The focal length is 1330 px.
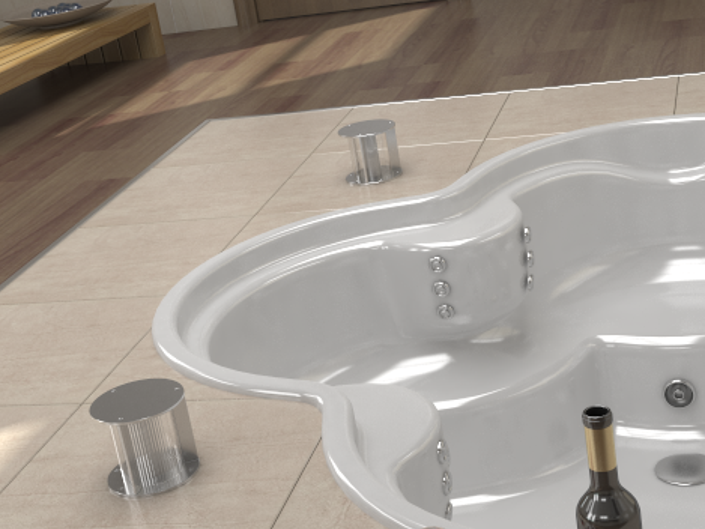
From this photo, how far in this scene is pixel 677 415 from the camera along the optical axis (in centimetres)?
323

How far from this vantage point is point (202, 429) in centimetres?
225

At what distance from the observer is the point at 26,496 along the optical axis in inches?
83.7

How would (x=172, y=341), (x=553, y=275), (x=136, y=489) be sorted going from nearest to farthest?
1. (x=136, y=489)
2. (x=172, y=341)
3. (x=553, y=275)

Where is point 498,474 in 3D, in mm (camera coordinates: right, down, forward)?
(340, 488, 3114)

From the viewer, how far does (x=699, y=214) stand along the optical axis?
3.46 metres

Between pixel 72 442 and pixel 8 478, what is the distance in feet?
0.44

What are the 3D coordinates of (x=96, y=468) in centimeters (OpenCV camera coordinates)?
(-42, 33, 218)

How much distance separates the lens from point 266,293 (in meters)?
3.03

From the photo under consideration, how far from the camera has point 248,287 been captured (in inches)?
118

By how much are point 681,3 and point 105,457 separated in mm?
3372

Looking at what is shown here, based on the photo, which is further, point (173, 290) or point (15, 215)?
point (15, 215)

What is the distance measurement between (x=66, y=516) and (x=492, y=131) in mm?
1984

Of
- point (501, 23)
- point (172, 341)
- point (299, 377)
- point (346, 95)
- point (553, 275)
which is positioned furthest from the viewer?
point (501, 23)

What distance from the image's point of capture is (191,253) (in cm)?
312

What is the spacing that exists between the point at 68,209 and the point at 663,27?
216 centimetres

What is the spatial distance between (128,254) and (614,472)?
195 centimetres

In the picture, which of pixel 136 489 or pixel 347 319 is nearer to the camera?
pixel 136 489

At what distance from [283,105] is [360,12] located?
1560 mm

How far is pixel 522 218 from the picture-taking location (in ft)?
10.4

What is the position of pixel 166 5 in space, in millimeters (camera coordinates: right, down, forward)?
(-850, -1183, 6061)

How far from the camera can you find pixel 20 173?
411 cm
